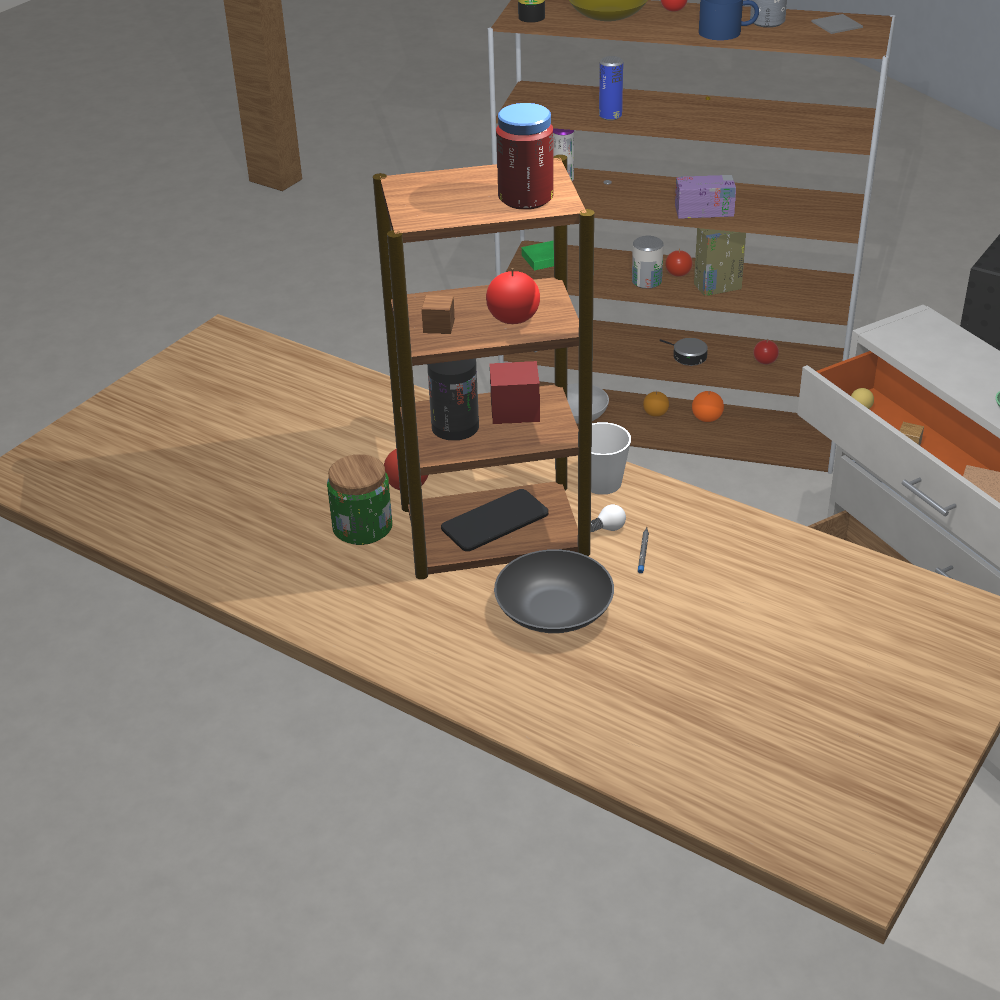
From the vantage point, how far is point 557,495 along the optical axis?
2234mm

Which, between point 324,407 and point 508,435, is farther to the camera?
point 324,407

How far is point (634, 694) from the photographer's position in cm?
192.6

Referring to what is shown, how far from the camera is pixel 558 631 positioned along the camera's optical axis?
1.978 meters

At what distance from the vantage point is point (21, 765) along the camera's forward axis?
3.099 m

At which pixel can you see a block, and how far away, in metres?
[515, 392], 2.050 metres

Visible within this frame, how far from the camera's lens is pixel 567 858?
2.873m

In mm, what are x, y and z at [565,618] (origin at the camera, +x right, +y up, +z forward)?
(89, -160, 2036)

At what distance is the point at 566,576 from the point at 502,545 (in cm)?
11.1

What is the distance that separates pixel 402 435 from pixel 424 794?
3.592ft

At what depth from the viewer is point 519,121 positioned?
5.787 ft

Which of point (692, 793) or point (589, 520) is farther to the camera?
point (589, 520)

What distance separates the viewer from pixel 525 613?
204.6 cm

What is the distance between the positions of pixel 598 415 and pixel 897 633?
2011 mm

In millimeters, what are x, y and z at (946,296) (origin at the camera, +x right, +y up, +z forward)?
(1323, 603, 4463)

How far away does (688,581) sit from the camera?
2095 millimetres

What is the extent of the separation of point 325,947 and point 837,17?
2.224 meters

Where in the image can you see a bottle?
[453, 399]

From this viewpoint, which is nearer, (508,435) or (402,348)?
(402,348)
